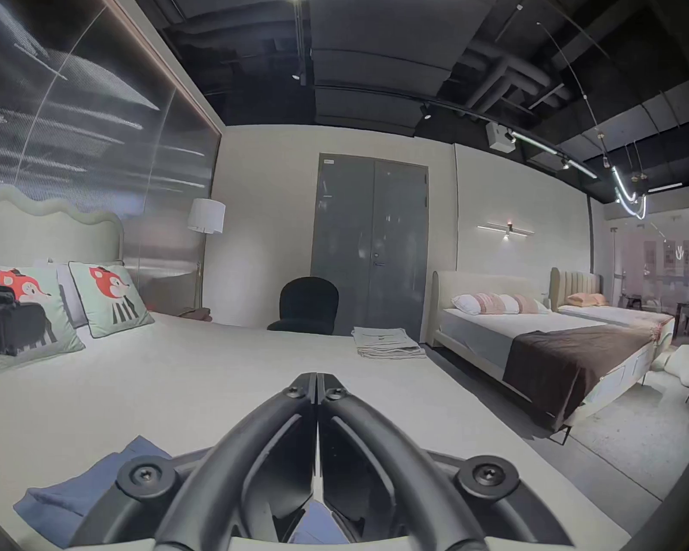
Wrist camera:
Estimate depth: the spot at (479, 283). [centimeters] 282.7 cm or so.
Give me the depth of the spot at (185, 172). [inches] About 81.2 in.
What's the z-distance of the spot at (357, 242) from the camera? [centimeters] It's roughly 290.7 cm from the lens.
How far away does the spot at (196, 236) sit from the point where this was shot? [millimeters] Its depth is about 2466 mm.
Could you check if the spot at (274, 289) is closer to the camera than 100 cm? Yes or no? no
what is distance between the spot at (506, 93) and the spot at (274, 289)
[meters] I'd say 4.545 m.
